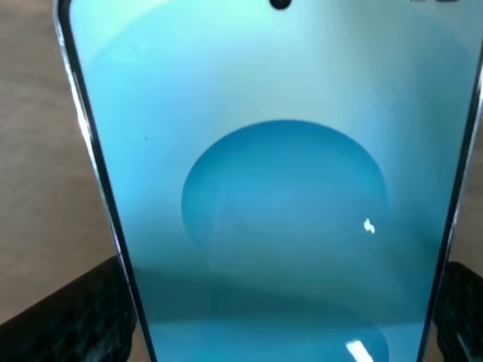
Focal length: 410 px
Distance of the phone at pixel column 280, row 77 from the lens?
6.5 cm
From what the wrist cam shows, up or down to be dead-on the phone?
up
